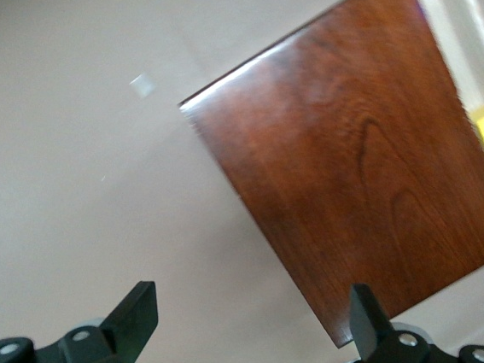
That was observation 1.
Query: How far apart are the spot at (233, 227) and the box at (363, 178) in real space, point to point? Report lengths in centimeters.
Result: 27.7
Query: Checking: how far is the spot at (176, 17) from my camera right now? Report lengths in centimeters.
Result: 51.2
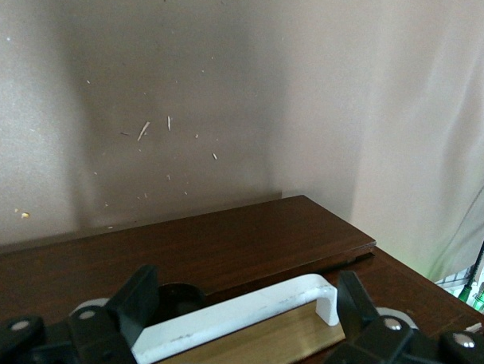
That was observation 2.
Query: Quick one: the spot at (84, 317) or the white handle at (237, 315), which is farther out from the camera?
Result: white handle at (237, 315)
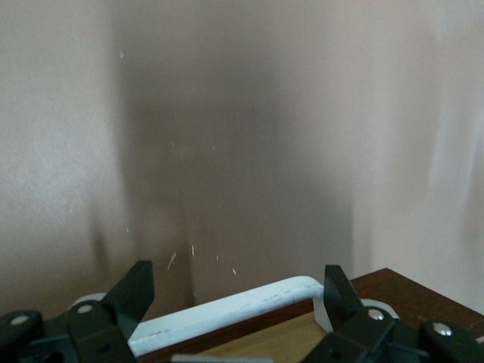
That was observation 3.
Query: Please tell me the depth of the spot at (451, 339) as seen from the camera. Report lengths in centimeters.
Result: 9.1
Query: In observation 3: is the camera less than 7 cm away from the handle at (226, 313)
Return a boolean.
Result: False
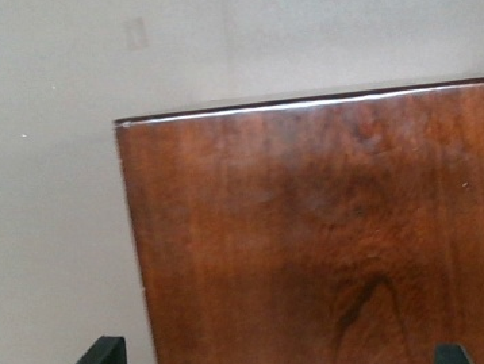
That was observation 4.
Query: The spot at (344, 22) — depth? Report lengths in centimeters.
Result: 49.2
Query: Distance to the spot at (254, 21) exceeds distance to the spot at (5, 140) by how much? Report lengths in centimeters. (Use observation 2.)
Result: 4.7
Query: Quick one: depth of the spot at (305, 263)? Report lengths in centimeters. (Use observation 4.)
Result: 33.0
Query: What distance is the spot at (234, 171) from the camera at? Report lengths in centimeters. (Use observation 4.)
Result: 32.7
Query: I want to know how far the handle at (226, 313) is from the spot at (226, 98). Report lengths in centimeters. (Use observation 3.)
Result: 19.3
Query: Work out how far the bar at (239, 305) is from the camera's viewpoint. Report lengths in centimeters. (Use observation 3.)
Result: 14.5
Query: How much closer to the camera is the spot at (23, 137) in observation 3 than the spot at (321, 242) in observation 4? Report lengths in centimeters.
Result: 10.4
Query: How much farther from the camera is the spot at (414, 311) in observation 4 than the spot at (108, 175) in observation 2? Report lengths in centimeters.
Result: 7.5
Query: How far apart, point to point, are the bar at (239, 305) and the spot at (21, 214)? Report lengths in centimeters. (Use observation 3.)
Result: 19.5
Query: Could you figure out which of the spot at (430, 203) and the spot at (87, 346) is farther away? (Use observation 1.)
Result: spot at (430, 203)
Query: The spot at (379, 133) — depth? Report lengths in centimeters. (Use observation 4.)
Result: 30.6
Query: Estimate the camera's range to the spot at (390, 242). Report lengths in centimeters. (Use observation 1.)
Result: 36.7
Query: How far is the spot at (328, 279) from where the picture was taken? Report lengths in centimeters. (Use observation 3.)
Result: 14.3
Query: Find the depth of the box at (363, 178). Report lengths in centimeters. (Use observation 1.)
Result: 35.3
